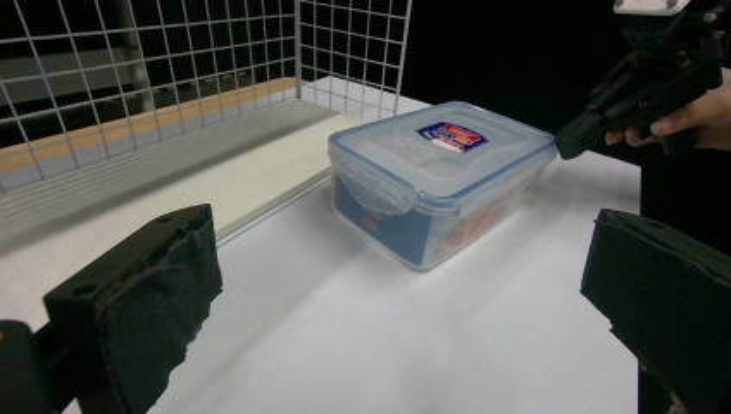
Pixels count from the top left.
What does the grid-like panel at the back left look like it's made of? Metal wire
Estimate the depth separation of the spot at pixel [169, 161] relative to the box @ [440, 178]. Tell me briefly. Approximately 0.087 meters.
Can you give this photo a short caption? Food container between gripper jaws
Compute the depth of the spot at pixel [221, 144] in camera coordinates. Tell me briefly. Its depth is about 0.384 meters.
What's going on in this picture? A clear plastic container with a blue-edged lid sits on a white table beside a wire rack, with black gripper jaws in the foreground and another black gripper reaching in at the right.
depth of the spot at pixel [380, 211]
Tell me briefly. About 0.280 meters from the camera.
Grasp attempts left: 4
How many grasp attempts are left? There are 4 grasp attempts left.
